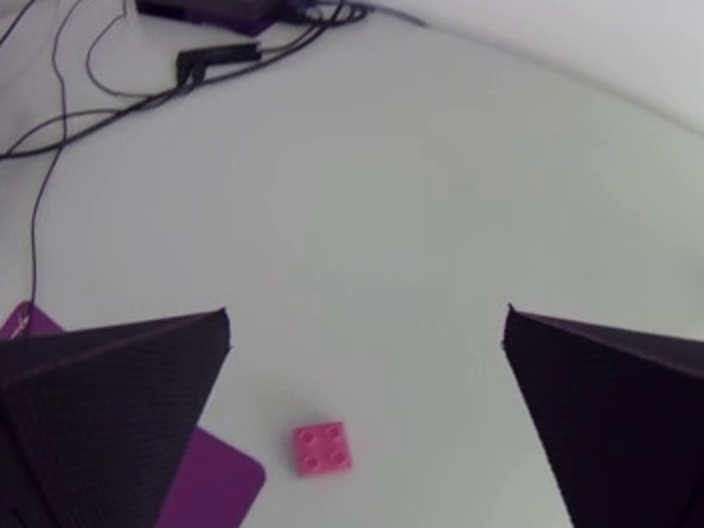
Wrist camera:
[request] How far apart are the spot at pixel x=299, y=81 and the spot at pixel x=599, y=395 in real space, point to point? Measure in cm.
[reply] 48.5 cm or so.
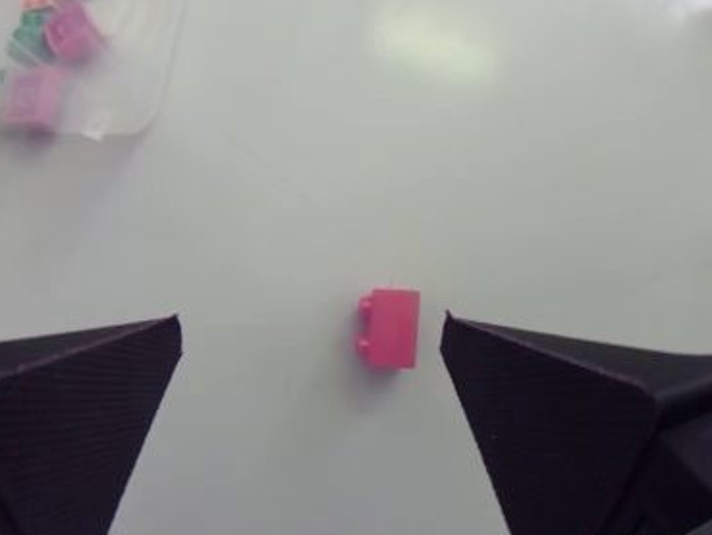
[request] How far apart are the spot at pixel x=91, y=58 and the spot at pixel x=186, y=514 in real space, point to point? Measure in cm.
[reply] 27.5 cm or so.
